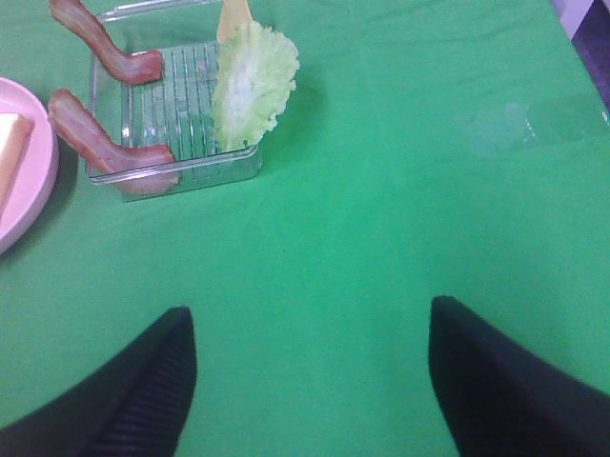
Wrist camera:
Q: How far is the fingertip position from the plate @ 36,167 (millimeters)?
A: about 382 millimeters
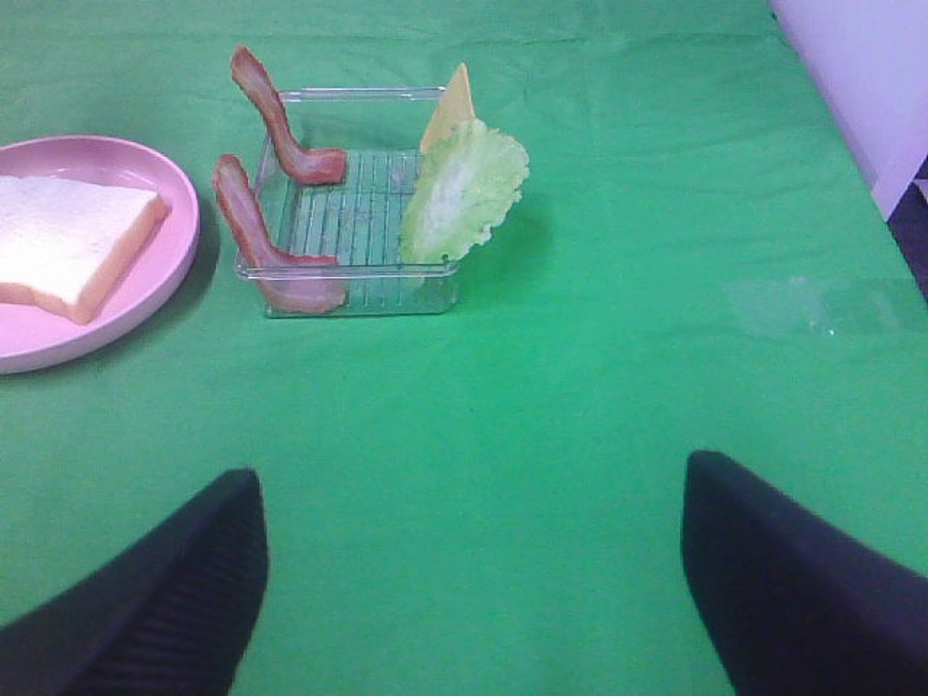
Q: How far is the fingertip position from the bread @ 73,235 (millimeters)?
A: about 422 millimeters
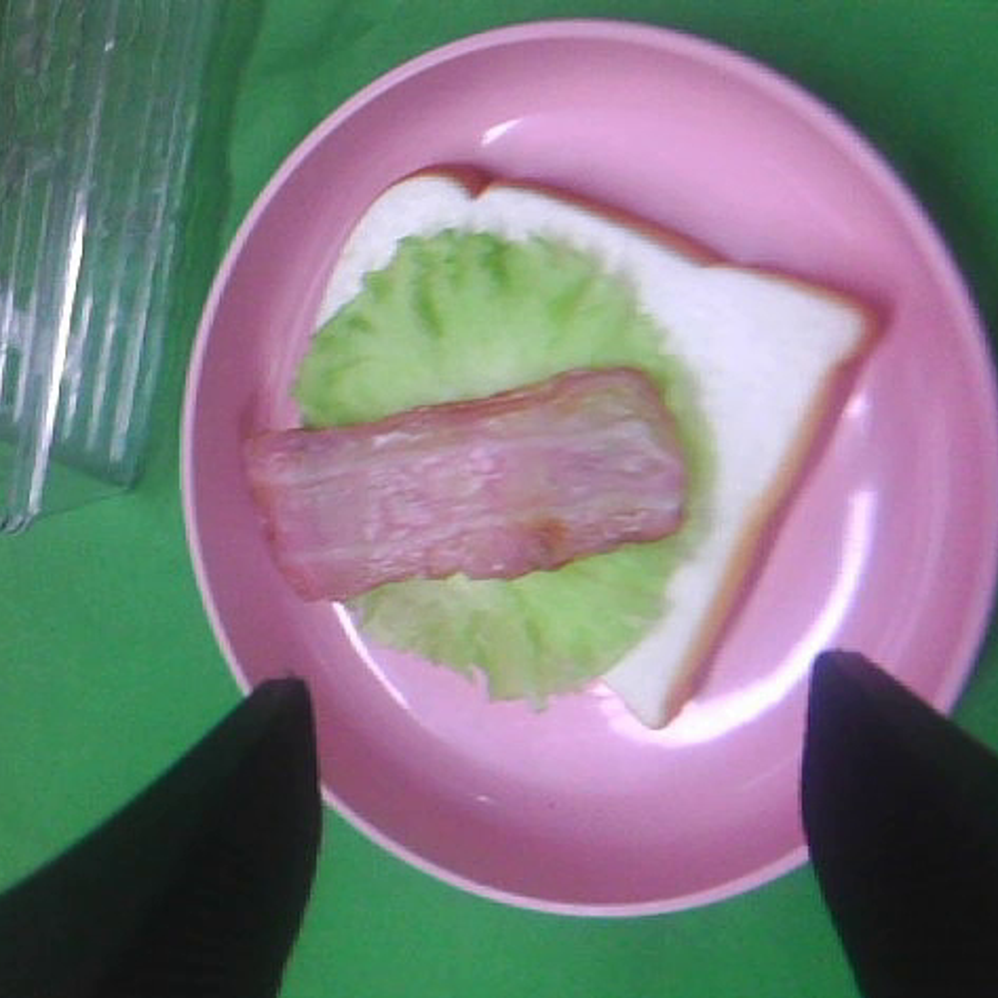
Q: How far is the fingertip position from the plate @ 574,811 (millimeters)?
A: about 165 millimeters
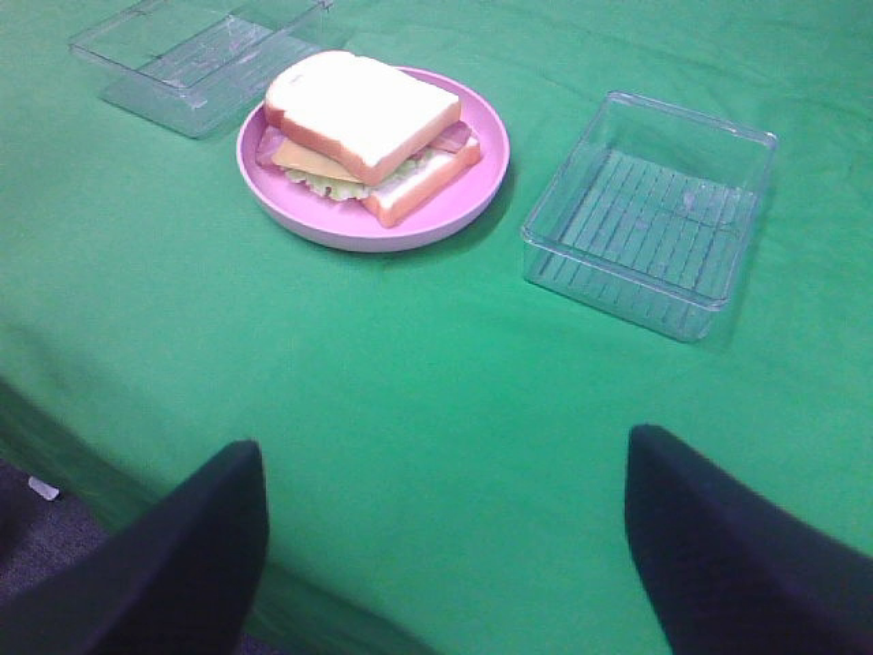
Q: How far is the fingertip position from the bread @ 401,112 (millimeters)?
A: about 431 millimeters
